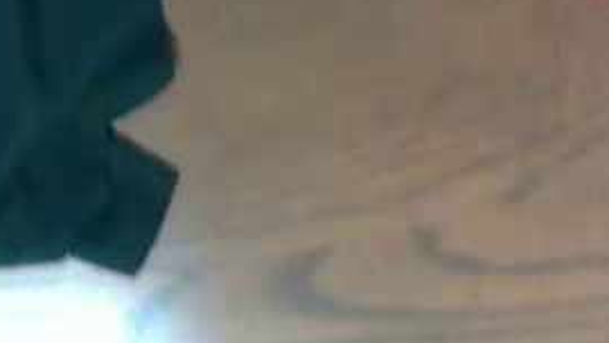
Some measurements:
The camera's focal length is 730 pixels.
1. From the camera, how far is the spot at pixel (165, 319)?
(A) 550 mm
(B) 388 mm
(B) 388 mm
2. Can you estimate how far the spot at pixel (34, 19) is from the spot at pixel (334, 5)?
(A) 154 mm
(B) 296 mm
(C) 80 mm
(A) 154 mm
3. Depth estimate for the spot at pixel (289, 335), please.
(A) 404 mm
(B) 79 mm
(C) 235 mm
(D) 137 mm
(A) 404 mm
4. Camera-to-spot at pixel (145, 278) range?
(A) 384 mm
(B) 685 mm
(A) 384 mm
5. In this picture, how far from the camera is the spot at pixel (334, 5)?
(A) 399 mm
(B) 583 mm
(A) 399 mm
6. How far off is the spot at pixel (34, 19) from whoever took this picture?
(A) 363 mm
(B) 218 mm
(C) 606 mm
(A) 363 mm
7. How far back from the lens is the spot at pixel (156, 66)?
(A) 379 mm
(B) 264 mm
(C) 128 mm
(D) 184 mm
(A) 379 mm
